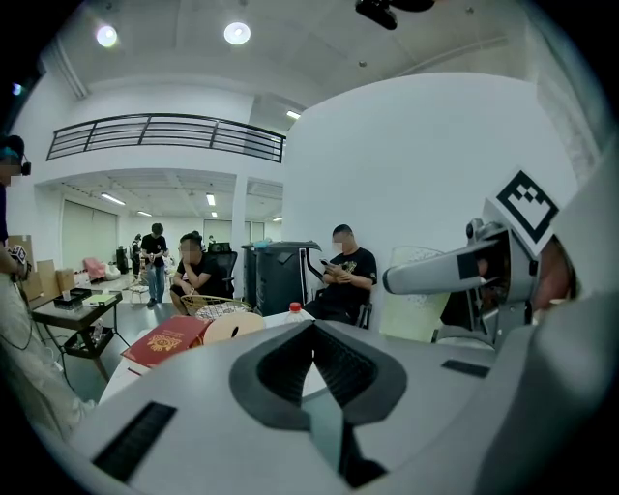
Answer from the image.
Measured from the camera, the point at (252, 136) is 2.7 meters away.
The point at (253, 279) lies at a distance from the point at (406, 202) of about 2.0 meters.
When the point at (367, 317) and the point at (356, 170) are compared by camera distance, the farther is the point at (356, 170).
